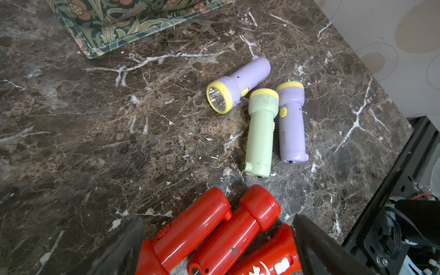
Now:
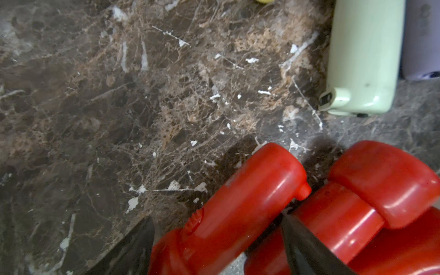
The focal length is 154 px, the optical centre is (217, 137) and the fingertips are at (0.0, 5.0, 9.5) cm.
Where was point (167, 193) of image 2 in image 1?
[144, 217]
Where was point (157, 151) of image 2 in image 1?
[142, 186]
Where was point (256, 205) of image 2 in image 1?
[201, 223]
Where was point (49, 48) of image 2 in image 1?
[80, 109]
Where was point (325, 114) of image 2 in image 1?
[245, 174]
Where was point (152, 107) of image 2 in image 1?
[144, 157]
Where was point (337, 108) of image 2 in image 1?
[247, 171]
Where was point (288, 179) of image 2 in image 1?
[220, 208]
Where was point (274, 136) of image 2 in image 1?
[217, 183]
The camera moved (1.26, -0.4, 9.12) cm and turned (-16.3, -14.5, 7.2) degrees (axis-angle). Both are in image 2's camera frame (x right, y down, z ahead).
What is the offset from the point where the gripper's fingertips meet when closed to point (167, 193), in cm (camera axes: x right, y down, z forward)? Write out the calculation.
Same point in image 1: (144, 217)
Lens distortion: small
Without the rotation = (144, 217) rotated by (16.3, 14.5, -7.2) degrees = (198, 168)
Parallax in x = 198 - 167 = 31 px
Pixels from centre = 198 - 217 = -19 px
Depth = (focal length * move right - pixels from centre * move ahead) / parallax = (154 * 1.26 - (-19) * 9.12) / 31 = (194.04 - (-173.28)) / 31 = 367.32 / 31 = 11.8 cm
Right of the camera ~ -3.9 cm
Down from the camera ~ 4.0 cm
Offset = (right, down, depth) - fingertips = (-3.9, 4.0, 11.8) - (0.0, 5.0, 9.5) = (-3.9, -1.0, 2.3) cm
Between the fingers? no
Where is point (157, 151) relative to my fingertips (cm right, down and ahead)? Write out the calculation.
Same point in image 1: (142, 186)
Lens distortion: small
Without the rotation = (142, 186) rotated by (16.3, 14.5, -7.2) degrees = (191, 144)
Parallax in x = 191 - 157 = 34 px
Pixels from centre = 191 - 217 = -26 px
Depth = (focal length * move right - pixels from centre * move ahead) / parallax = (154 * 1.26 - (-26) * 9.12) / 34 = (194.04 - (-237.12)) / 34 = 431.16 / 34 = 12.7 cm
Right of the camera = (x - centre x) * depth / focal length = (157 - 217) * 12.7 / 154 = -4.9 cm
Down from the camera = (y - centre y) * depth / focal length = (151 - 137) * 12.7 / 154 = 1.2 cm
Offset = (right, down, depth) - fingertips = (-4.9, 1.2, 12.7) - (0.0, 5.0, 9.5) = (-4.9, -3.8, 3.2) cm
Between the fingers? no
